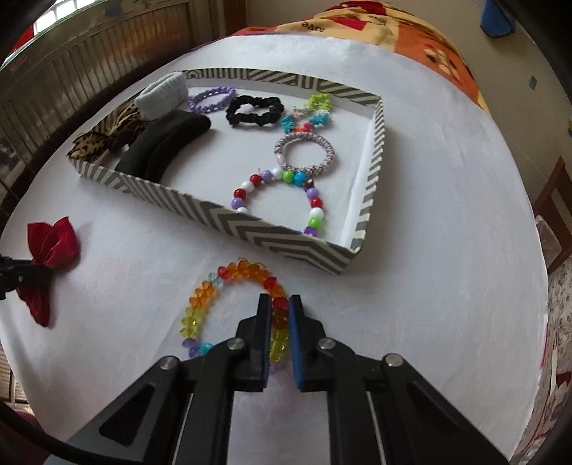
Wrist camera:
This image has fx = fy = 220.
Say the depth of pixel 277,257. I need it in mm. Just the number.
142

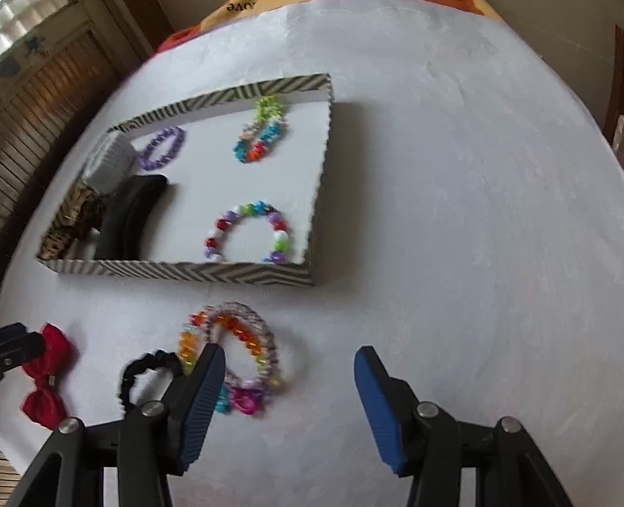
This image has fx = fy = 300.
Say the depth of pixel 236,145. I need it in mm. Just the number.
273

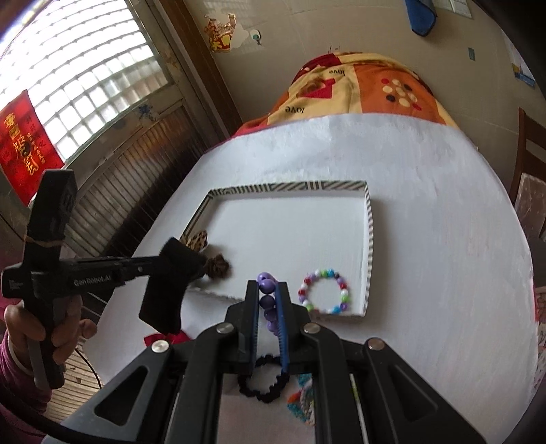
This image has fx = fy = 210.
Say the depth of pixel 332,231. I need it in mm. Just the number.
317

